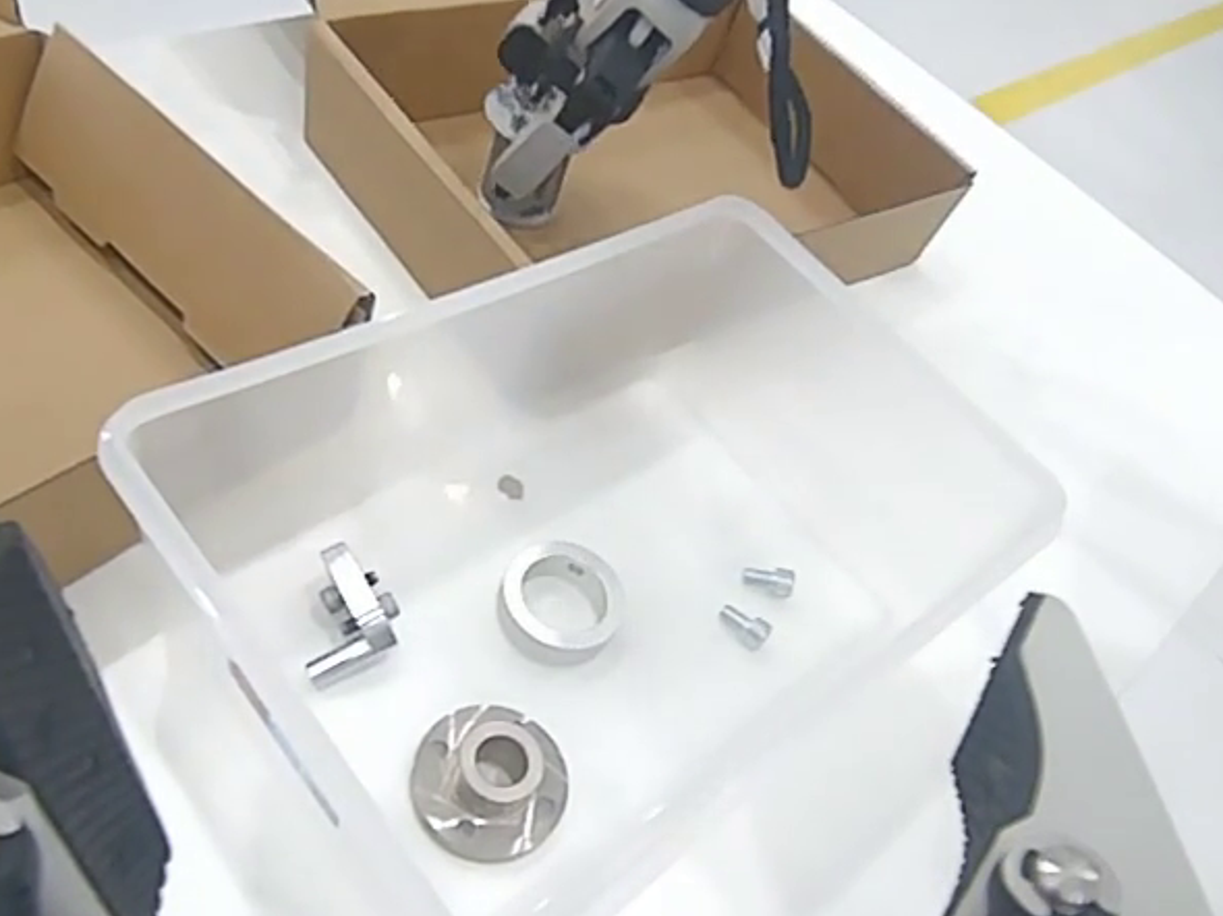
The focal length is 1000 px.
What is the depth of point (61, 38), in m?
0.431
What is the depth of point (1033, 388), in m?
0.579
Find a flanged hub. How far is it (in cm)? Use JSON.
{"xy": [481, 774], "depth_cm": 35.9}
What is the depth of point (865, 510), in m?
0.448
